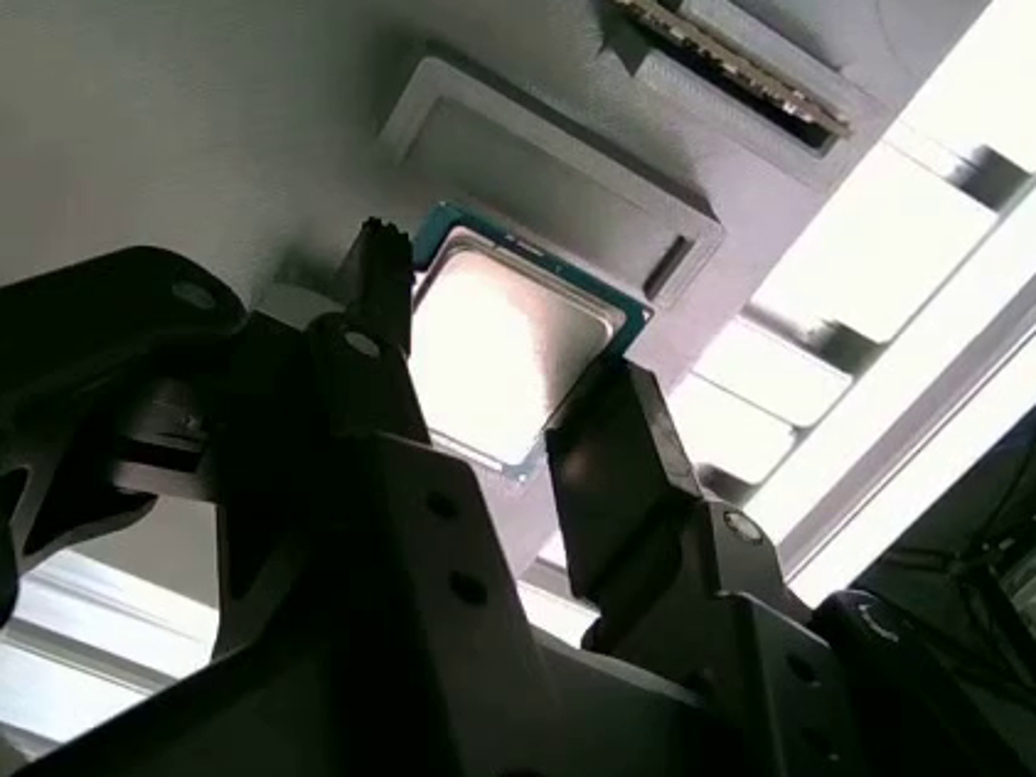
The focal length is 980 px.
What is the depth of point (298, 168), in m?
0.17
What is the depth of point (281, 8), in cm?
15.5
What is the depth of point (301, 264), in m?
0.18
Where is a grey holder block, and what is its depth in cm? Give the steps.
Location: (468, 131)
Endpoints: (397, 101), (703, 265)
Apparent size = sqrt((703 - 397)**2 + (265 - 101)**2) = 347 px
Physical size ~ 5.8 cm
Depth = focal length * physical size / apparent size = 980 * 5.8 / 347 = 16.4 cm
